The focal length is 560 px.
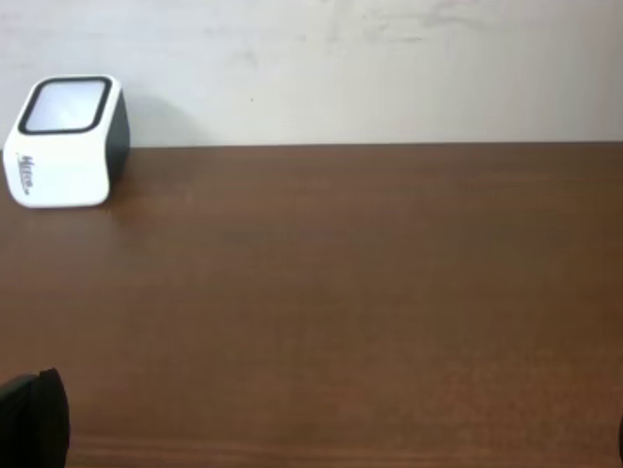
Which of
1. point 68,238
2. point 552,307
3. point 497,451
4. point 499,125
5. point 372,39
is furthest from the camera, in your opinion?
point 499,125

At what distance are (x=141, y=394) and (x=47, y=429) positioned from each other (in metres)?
0.245

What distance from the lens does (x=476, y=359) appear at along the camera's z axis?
340 mm

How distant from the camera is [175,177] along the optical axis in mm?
571

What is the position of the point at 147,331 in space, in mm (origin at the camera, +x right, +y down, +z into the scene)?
(-106, 63, 374)

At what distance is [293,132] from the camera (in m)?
0.624

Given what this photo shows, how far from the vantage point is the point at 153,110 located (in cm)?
61.7

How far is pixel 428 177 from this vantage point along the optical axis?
0.551 meters

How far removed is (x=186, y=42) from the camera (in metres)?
0.575

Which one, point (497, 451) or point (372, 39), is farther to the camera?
point (372, 39)

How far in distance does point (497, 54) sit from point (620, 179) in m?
0.174

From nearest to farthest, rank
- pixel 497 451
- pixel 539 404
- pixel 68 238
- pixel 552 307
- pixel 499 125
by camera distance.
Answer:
pixel 497 451 → pixel 539 404 → pixel 552 307 → pixel 68 238 → pixel 499 125

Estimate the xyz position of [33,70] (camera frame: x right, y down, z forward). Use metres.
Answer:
(-0.296, -0.175, 0.597)

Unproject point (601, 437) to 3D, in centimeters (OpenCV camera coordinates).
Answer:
(15.0, 10.5, 29.0)

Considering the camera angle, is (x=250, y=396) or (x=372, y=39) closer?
(x=250, y=396)

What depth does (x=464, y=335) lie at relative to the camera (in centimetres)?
35.8

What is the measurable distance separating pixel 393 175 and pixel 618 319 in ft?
0.823

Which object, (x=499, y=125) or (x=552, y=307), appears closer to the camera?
(x=552, y=307)

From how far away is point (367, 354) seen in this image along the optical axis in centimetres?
34.8

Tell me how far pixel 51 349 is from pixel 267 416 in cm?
15.2

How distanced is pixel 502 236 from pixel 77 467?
0.339 metres

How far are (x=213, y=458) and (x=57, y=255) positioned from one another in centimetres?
24.5

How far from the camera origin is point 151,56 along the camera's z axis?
1.917 feet
